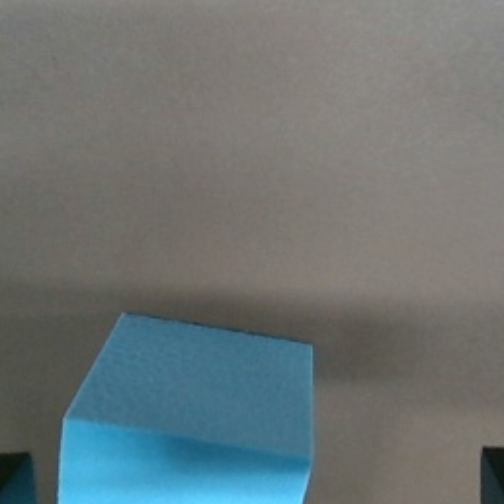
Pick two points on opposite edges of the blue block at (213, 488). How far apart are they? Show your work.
Actual size ≈ 5.6 cm
Edges: (58, 466), (304, 502)
Apparent size = √((304 − 58)² + (502 − 466)²) = 249 px
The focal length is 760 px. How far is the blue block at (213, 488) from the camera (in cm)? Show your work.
Depth = focal length × actual size ÷ apparent size = 760 × 5.6 ÷ 249 = 17.1 cm
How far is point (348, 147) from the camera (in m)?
0.22
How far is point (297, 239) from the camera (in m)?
0.23
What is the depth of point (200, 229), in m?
0.23
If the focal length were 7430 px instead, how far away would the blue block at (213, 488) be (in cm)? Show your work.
Depth = focal length × actual size ÷ apparent size = 7430 × 5.6 ÷ 249 = 167.1 cm
